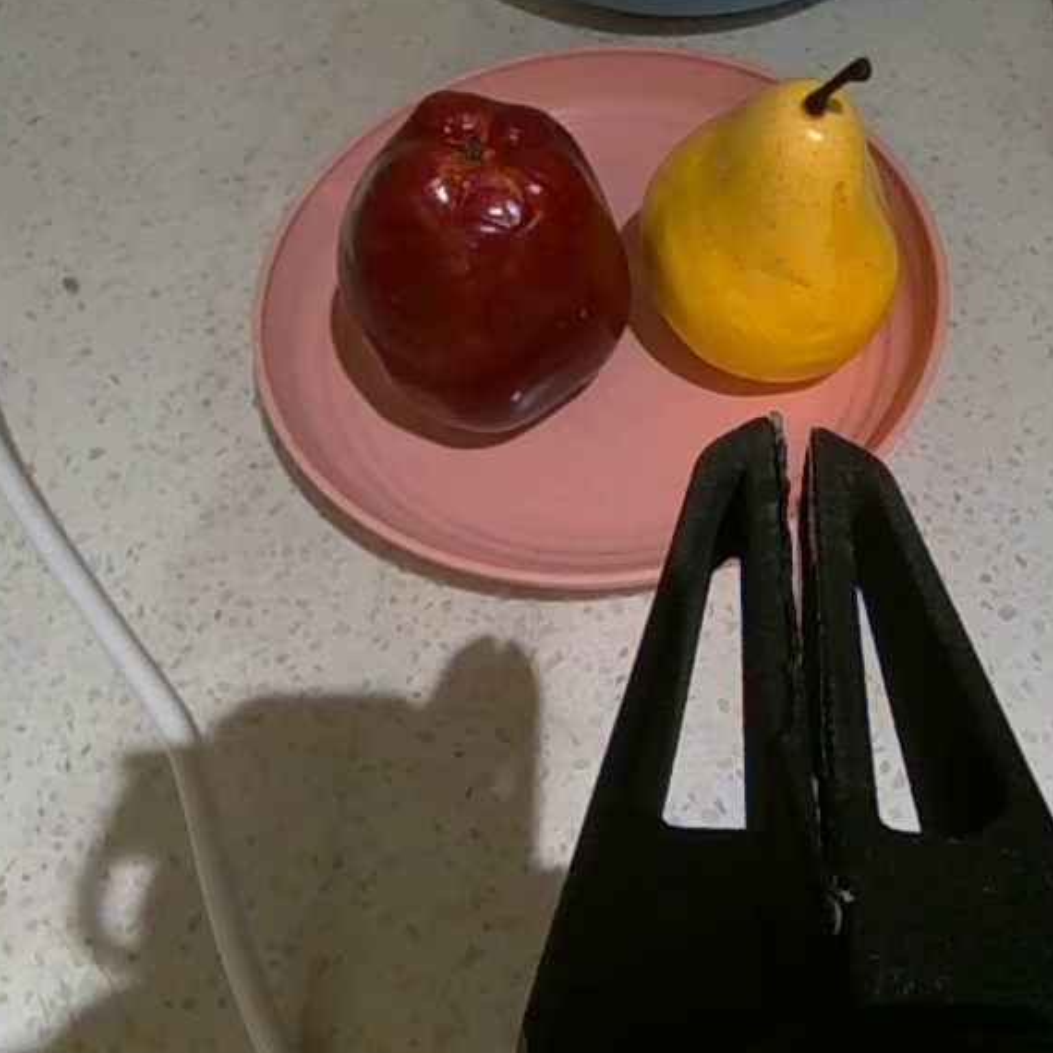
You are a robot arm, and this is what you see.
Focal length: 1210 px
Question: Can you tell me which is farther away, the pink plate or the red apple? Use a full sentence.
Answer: Comparing how far the pink plate and the red apple are from the camera, the farther is the pink plate.

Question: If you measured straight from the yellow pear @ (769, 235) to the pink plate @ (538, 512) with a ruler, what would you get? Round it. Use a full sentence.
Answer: The direct distance between the yellow pear @ (769, 235) and the pink plate @ (538, 512) works out to 10 centimeters.

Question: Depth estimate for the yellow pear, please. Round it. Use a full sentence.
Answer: The camera sees the yellow pear at a depth of 31 centimeters.

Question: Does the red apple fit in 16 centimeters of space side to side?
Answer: Yes

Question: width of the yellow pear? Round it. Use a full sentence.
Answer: The breadth of the yellow pear is about 7 centimeters.

